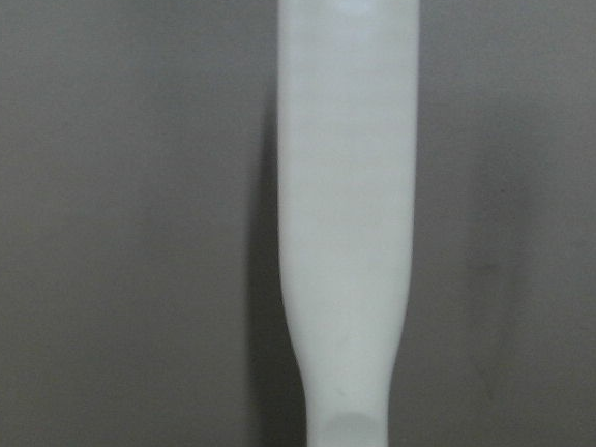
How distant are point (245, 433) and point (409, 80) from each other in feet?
0.735

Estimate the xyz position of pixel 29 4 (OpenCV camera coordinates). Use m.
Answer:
(-0.149, -0.122, 0.268)

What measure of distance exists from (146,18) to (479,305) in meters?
0.239

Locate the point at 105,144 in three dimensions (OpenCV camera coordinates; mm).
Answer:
(-107, -44, 268)

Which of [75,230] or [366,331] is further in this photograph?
[75,230]

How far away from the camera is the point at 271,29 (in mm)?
259

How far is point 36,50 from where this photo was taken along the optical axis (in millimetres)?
268

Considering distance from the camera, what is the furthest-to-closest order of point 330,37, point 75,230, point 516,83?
point 75,230 > point 516,83 > point 330,37

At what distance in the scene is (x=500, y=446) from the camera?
0.853 feet

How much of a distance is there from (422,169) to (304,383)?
0.540 ft

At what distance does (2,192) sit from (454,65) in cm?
26.0

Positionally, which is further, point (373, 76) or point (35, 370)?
point (35, 370)

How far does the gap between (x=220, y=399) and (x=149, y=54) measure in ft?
0.643

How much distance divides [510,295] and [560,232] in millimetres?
42

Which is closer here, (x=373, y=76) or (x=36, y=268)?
(x=373, y=76)

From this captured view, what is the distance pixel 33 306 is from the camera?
27.5cm

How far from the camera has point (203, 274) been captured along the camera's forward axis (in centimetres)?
26.7

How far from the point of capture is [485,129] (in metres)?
0.253

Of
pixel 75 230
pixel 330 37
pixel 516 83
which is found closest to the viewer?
pixel 330 37

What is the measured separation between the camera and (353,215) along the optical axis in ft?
0.374

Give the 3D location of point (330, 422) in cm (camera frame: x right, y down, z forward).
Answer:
(0.8, 4.9, 11.7)

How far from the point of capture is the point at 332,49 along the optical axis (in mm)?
112

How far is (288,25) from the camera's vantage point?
0.377ft
